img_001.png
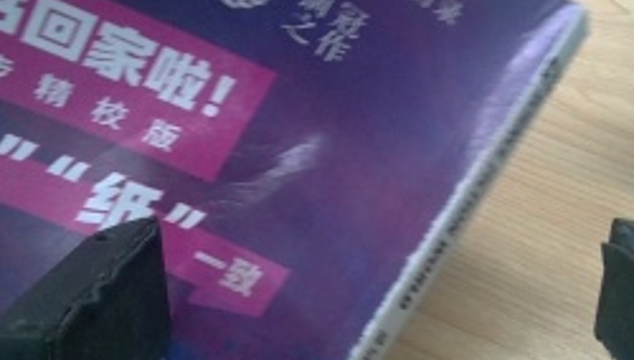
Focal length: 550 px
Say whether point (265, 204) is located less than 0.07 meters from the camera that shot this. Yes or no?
No

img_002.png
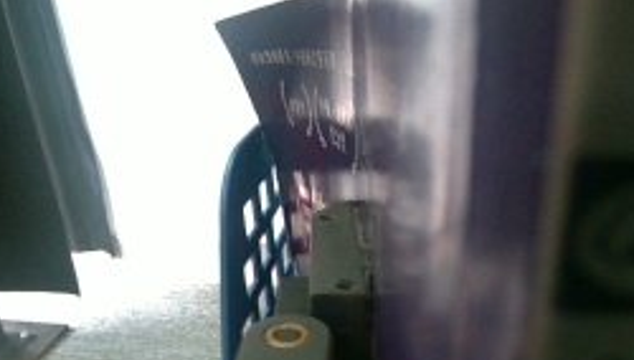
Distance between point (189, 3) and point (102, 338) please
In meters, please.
0.952 meters

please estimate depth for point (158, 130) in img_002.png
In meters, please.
1.717 meters

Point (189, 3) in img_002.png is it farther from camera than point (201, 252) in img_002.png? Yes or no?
No

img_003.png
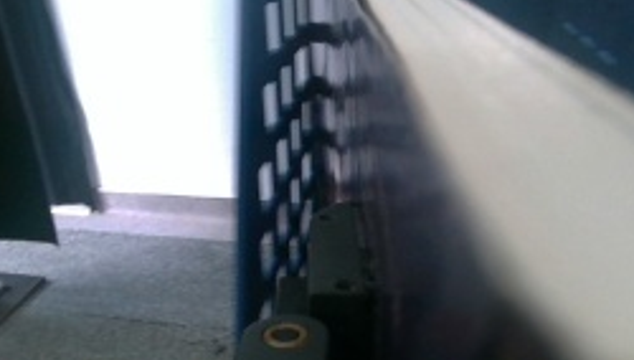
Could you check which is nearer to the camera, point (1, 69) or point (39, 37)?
Point (1, 69)

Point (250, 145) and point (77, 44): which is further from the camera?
Point (77, 44)

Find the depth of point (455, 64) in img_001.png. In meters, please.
0.126 meters

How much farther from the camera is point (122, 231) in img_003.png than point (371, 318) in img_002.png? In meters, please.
1.660 meters

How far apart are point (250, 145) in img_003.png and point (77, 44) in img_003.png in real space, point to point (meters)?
1.686 meters

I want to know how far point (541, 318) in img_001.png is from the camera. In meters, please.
0.145 meters

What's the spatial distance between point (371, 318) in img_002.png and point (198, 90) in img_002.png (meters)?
1.621 meters

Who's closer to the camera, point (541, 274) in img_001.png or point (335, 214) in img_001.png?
Point (335, 214) in img_001.png

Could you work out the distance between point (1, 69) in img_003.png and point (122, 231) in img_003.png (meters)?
0.688 meters

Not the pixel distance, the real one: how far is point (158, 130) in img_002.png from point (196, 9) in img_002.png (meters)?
0.388 meters

